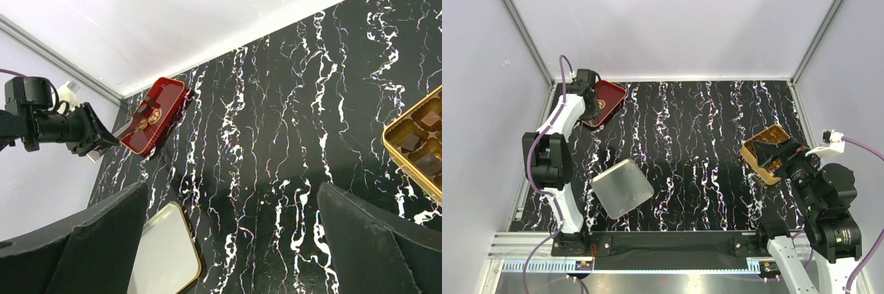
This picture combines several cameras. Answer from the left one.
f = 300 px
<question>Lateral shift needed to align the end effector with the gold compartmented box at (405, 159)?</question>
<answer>right by 22.2 centimeters</answer>
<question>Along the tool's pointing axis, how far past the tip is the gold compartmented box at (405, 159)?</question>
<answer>about 15.8 centimeters</answer>
